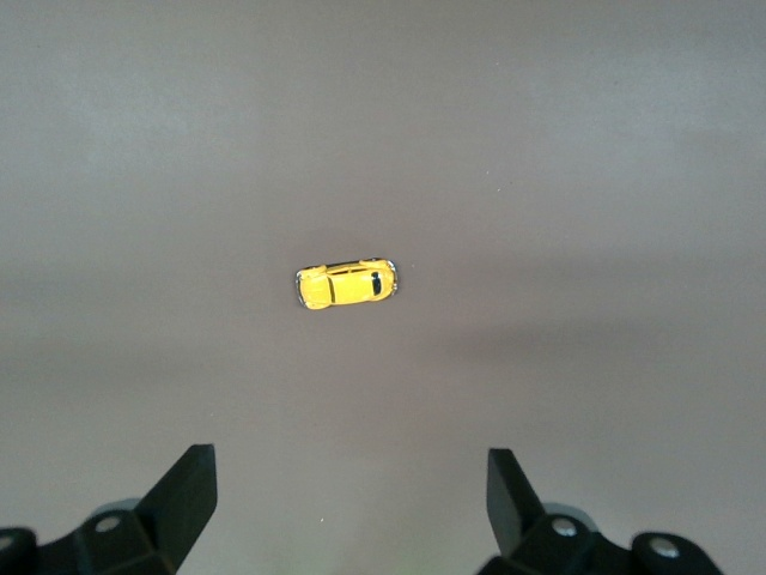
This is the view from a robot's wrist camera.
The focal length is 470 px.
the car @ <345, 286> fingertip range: 346mm
